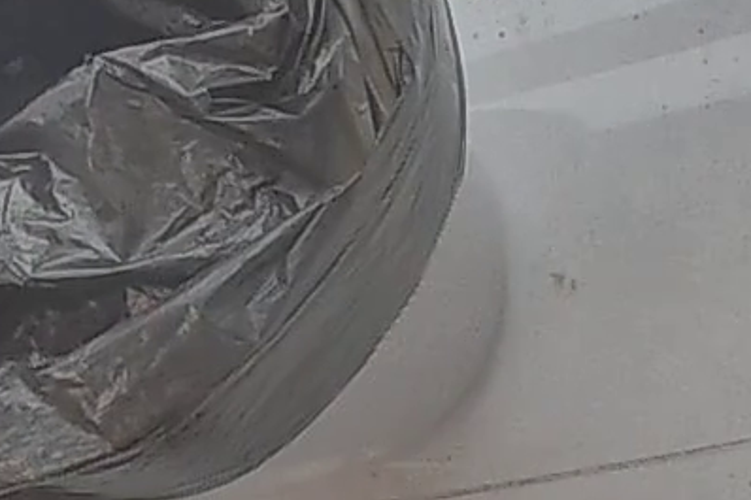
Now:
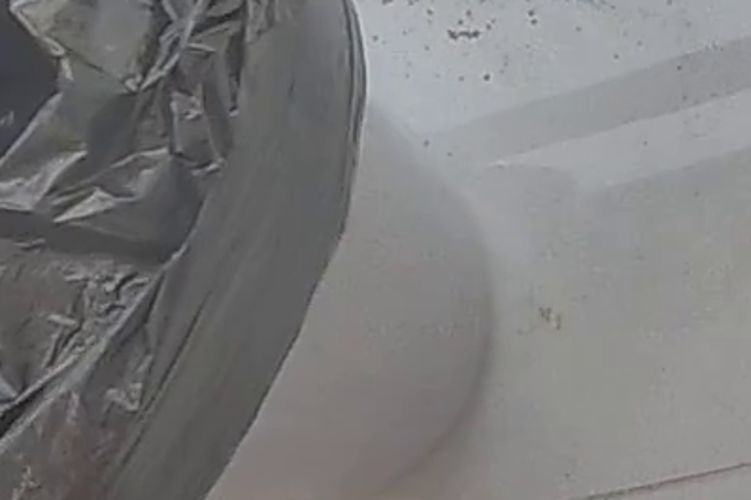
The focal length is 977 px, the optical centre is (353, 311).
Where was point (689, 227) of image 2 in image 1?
[708, 195]
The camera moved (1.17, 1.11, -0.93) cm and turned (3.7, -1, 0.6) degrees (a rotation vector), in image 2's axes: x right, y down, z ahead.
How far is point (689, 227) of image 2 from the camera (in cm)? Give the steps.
Match in image 1: (708, 195)
Lens distortion: too large to triangulate
Depth ≈ 40.3 cm
